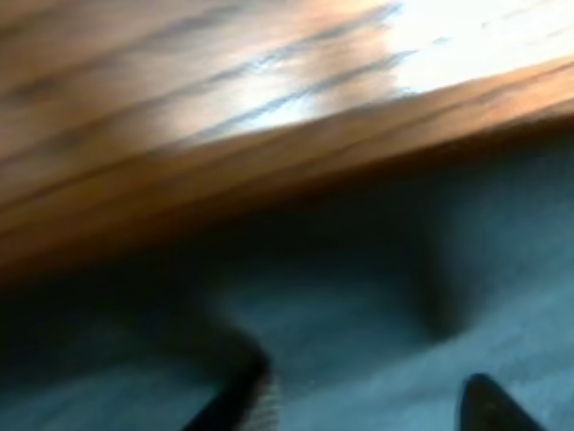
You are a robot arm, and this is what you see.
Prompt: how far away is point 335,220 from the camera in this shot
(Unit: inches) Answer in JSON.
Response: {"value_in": 3.5}

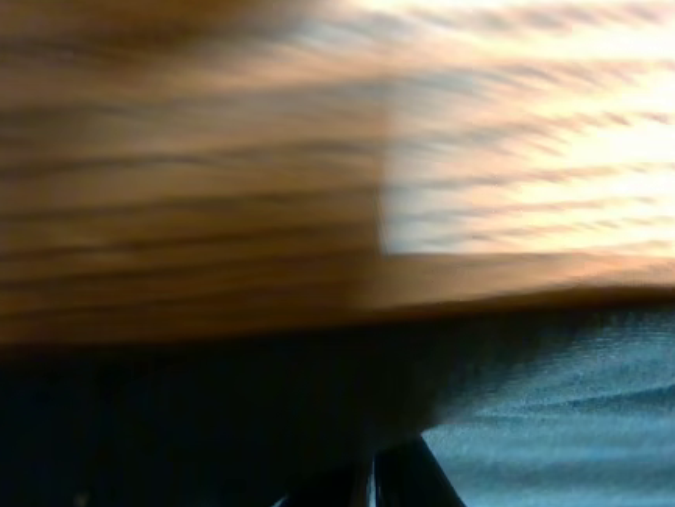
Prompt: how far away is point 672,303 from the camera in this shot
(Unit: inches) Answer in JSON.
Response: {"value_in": 3.5}

